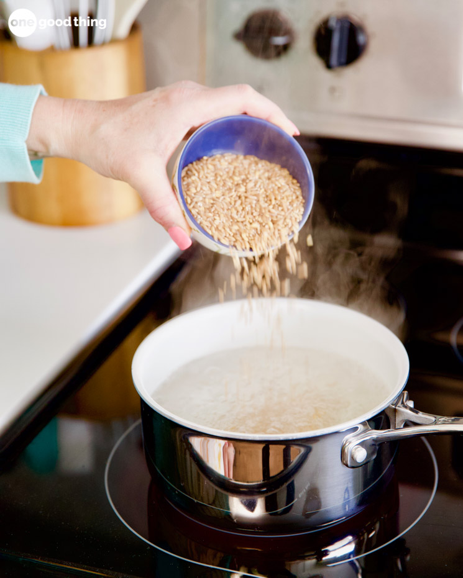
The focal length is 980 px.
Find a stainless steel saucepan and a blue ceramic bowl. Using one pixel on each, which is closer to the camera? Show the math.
Stainless steel saucepan: at (279, 459), depth ≈ 58.6 cm
Blue ceramic bowl: at (243, 144), depth ≈ 76.4 cm
Comparison: 58.6 < 76.4
Closer to the camera: stainless steel saucepan
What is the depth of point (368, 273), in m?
0.85
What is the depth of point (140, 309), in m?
0.83
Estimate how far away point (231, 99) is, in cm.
70.6
